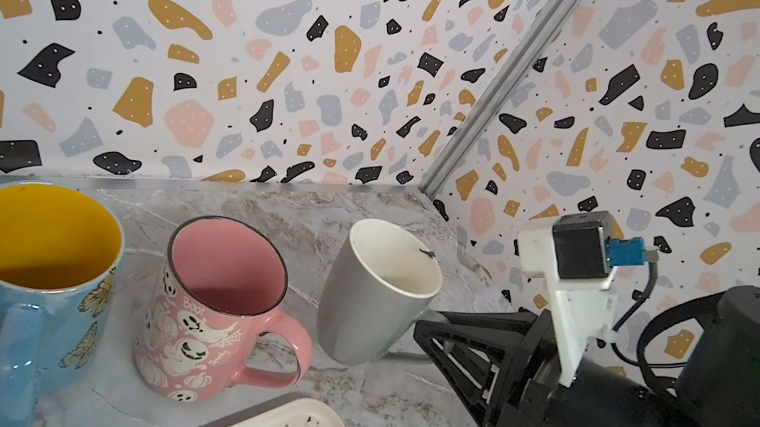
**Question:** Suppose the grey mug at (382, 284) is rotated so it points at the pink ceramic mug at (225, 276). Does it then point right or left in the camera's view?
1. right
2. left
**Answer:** 2

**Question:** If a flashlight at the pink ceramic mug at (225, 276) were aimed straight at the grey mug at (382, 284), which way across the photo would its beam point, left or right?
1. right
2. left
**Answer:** 1

